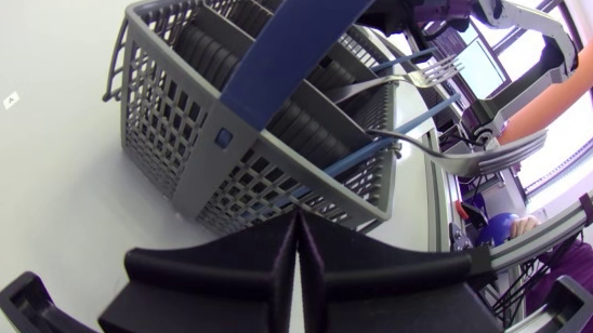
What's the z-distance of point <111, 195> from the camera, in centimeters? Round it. 14cm.
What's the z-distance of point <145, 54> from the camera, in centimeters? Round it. 8cm.
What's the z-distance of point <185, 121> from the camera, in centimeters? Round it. 10cm.
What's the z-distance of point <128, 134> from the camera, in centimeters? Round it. 13cm.
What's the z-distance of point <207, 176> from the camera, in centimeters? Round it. 11cm.
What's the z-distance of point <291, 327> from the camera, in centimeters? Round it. 16cm.
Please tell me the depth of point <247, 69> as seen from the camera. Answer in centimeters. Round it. 6cm.
